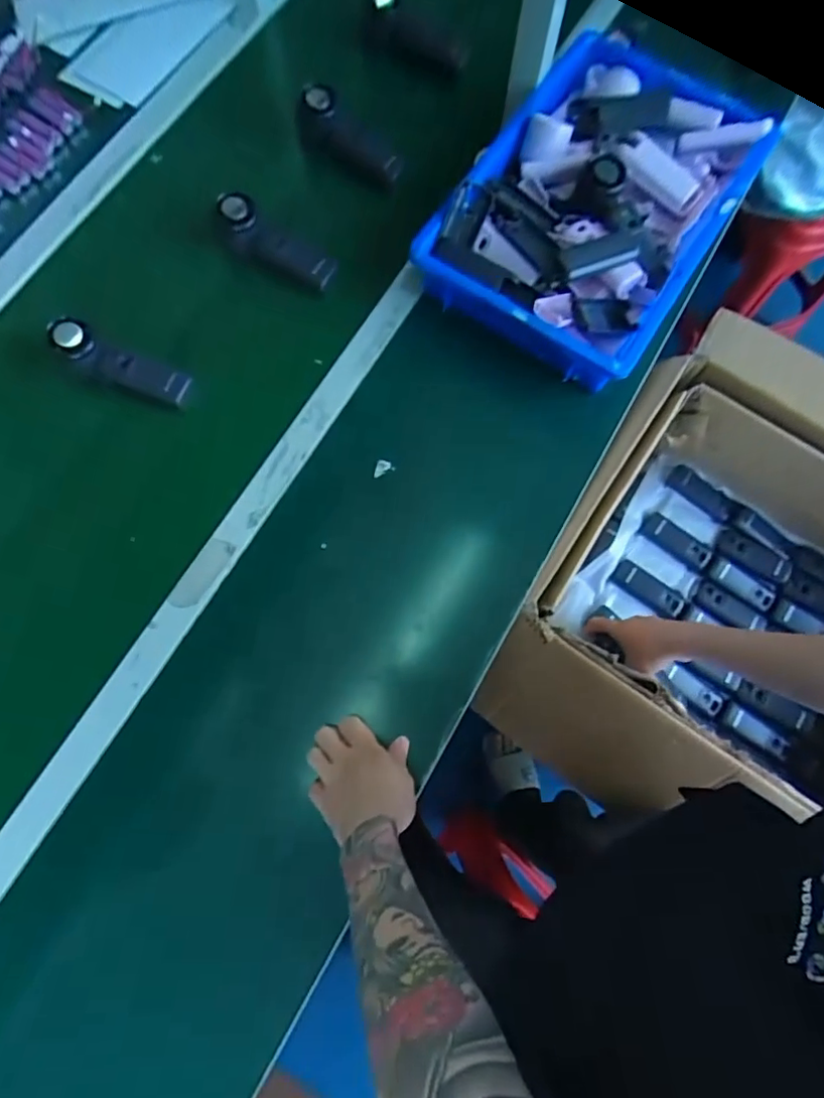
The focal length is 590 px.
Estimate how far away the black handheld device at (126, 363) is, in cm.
69.1
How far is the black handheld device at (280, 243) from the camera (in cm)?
72.8
